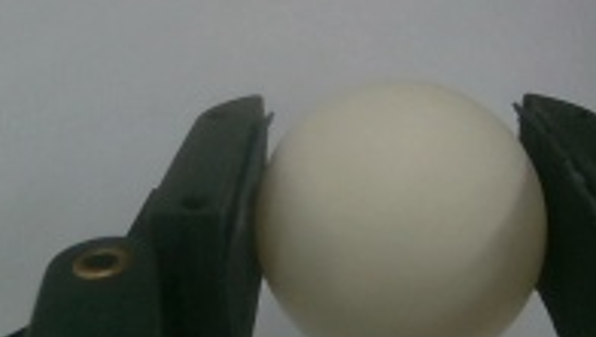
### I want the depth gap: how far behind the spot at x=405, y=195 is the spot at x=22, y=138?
The camera's distance to the spot at x=22, y=138 is greater than its distance to the spot at x=405, y=195 by 3.7 inches.

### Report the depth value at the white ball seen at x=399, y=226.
The white ball seen at x=399, y=226 has a depth from the camera of 2.7 inches.

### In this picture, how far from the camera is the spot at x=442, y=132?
Along the camera's viewing axis, the spot at x=442, y=132 is 2.8 inches out.

